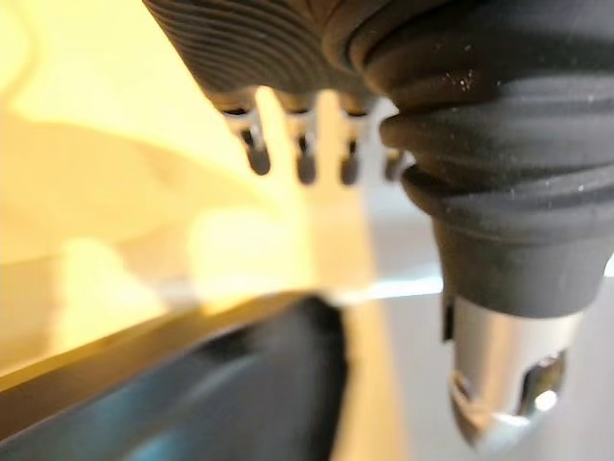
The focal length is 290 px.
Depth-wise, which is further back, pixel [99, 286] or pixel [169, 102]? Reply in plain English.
Seen from the camera, of pixel [99, 286] and pixel [169, 102] the further one is pixel [169, 102].
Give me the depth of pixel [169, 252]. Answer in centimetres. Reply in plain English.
The camera is separated from pixel [169, 252] by 15.0 cm.
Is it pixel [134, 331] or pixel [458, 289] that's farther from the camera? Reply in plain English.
Of pixel [134, 331] and pixel [458, 289], the one farther from the camera is pixel [134, 331].
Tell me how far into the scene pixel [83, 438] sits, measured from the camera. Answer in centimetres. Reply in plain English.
Seen from the camera, pixel [83, 438] lies at a depth of 11.9 cm.
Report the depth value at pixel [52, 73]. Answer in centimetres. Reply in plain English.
The estimated depth of pixel [52, 73] from the camera is 11.2 cm.
